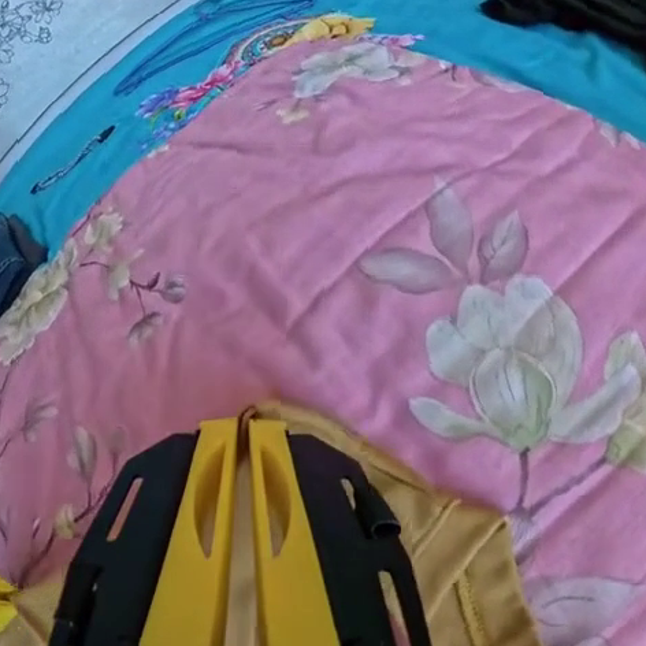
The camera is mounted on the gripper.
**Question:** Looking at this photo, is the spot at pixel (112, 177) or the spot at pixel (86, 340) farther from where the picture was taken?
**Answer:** the spot at pixel (112, 177)

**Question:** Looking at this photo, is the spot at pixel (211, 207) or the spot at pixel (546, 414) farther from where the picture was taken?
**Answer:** the spot at pixel (211, 207)

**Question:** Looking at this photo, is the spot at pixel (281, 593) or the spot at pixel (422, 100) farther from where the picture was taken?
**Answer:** the spot at pixel (422, 100)

